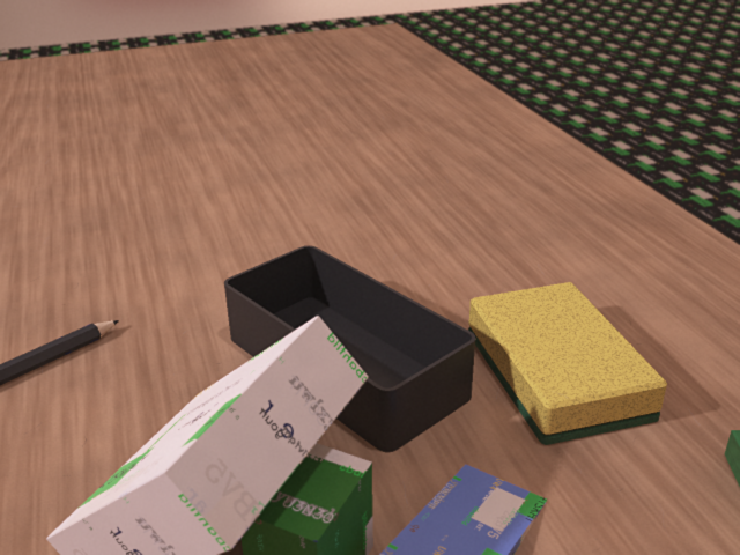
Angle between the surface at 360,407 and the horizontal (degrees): 90°
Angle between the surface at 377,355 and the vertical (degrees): 90°
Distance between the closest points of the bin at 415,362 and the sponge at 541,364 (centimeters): 1.8 cm
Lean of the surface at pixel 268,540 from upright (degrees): 0°
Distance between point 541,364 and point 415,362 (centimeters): 7.5 cm
